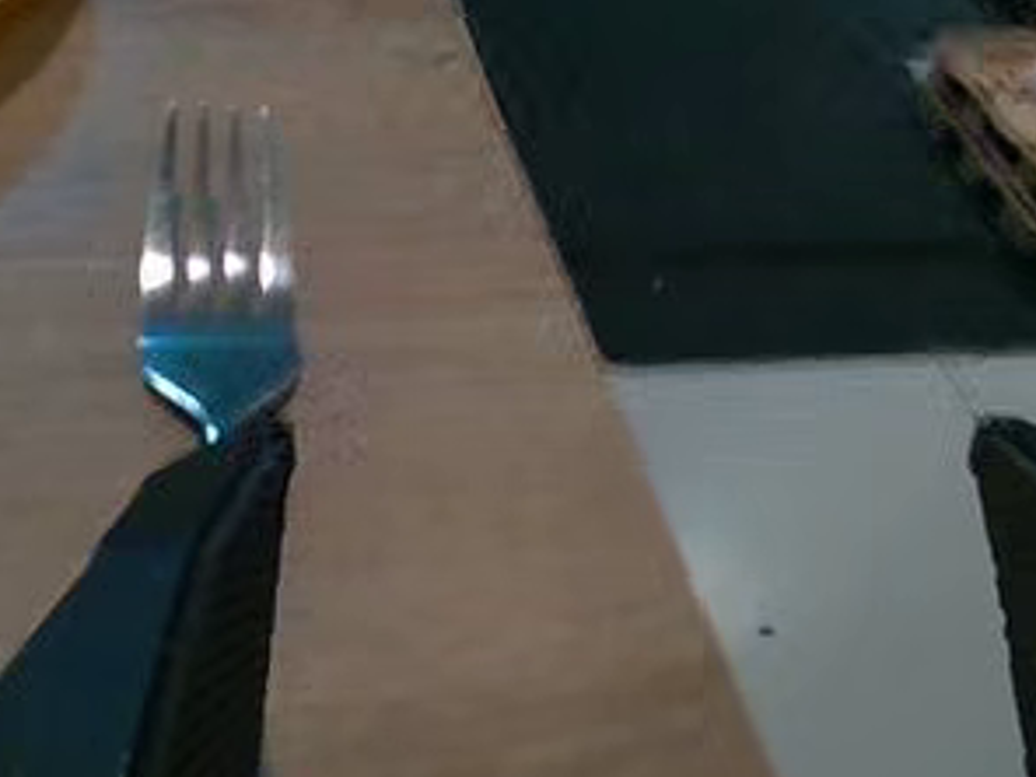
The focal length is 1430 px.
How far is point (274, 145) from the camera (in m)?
0.22
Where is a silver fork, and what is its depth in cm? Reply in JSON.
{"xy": [218, 351], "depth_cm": 18.5}
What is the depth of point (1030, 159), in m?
1.43
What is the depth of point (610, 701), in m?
0.16
